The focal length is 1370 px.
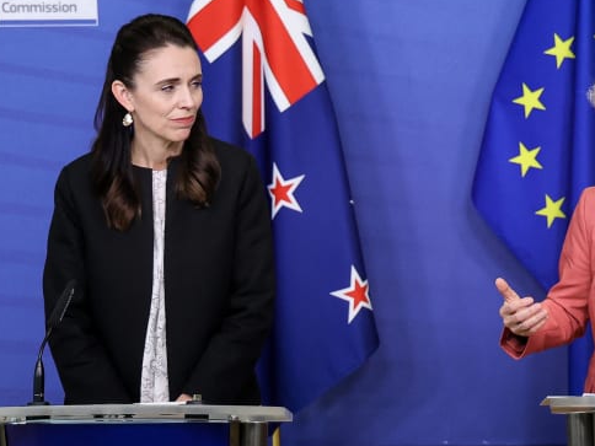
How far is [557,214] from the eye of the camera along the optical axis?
4.20 m

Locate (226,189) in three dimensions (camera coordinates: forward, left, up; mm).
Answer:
(3096, 158, 75)

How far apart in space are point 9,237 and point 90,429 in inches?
94.5

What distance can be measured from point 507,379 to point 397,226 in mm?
637

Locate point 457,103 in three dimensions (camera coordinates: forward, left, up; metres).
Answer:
(4.41, -0.52, 0.39)

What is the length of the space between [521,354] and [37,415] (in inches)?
44.1

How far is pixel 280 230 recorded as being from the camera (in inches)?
164

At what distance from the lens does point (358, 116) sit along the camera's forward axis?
14.6 ft

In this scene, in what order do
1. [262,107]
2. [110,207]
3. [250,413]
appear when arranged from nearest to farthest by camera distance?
[250,413]
[110,207]
[262,107]

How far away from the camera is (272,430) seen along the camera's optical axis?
4.37 meters

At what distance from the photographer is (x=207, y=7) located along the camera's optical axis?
4.07 metres

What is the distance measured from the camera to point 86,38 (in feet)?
14.6

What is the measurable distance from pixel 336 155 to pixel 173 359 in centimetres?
125

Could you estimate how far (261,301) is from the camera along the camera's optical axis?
10.3 ft

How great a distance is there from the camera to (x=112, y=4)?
14.5 feet

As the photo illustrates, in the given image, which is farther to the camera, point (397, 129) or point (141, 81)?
point (397, 129)

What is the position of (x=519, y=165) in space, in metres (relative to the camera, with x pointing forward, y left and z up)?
(4.22, -0.69, 0.18)

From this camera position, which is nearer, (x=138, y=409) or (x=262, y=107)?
(x=138, y=409)

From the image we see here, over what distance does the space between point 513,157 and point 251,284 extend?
4.52 ft

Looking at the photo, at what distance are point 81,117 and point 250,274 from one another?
5.05 ft

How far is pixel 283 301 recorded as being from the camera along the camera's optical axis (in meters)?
4.19

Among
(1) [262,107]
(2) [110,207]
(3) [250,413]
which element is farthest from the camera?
(1) [262,107]

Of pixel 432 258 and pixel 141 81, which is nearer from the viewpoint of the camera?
pixel 141 81
